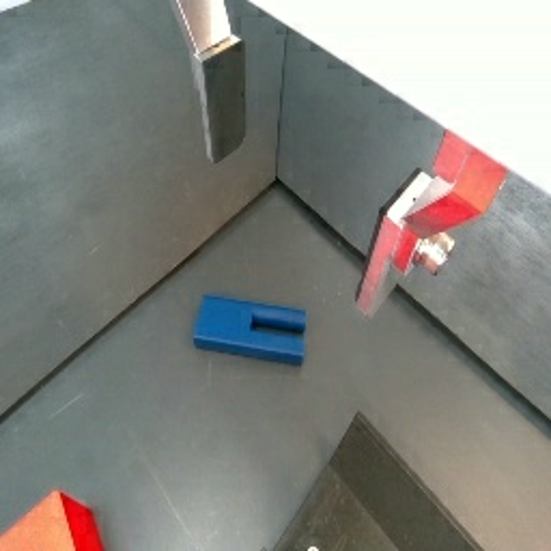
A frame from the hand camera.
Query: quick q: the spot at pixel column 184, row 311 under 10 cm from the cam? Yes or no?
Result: No
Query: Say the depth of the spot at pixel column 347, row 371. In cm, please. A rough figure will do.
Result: Maybe 30 cm.
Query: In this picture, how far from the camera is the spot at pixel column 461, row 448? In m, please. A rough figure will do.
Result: It's roughly 0.27 m from the lens.
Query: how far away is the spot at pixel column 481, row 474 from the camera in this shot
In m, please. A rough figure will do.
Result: That's 0.26 m.
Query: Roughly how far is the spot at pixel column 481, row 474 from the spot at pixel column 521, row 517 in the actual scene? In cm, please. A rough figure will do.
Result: Roughly 3 cm.
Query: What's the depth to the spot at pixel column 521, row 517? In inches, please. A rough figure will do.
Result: 10 in, roughly.
